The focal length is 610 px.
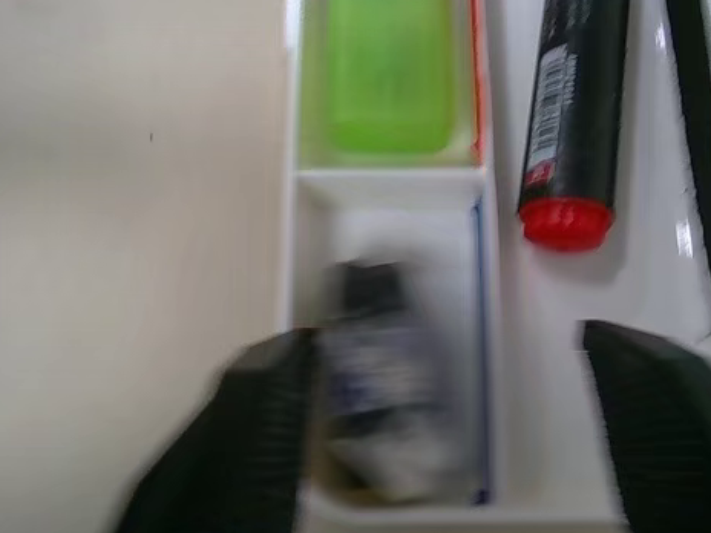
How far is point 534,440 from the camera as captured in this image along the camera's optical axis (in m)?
0.113

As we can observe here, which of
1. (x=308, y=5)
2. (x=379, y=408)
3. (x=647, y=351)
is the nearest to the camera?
(x=647, y=351)

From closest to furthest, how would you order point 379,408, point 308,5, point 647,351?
1. point 647,351
2. point 379,408
3. point 308,5

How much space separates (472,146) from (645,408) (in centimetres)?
7.1

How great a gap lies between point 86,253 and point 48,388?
0.098ft

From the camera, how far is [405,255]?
0.440ft

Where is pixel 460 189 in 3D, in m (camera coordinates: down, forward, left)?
(-0.017, 0.130, -0.023)

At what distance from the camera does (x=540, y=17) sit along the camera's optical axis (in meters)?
0.144

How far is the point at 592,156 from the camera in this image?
11.8 cm

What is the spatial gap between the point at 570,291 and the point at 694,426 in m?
0.060

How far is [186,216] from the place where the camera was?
140mm

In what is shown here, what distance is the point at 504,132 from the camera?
5.35 inches

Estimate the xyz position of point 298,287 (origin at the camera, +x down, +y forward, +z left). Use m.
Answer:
(0.004, 0.129, 0.012)

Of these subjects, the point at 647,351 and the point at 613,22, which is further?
the point at 613,22

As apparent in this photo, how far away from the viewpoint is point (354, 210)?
13.8 centimetres

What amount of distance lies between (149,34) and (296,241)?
67 mm

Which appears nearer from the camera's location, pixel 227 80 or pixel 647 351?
pixel 647 351

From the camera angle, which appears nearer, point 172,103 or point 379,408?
point 379,408

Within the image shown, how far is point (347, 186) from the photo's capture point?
131 mm

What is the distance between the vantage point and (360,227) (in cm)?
13.7

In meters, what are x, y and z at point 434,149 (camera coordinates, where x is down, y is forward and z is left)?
(-0.025, 0.128, -0.017)

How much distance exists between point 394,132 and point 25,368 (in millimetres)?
92

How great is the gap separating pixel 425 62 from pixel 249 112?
44 mm
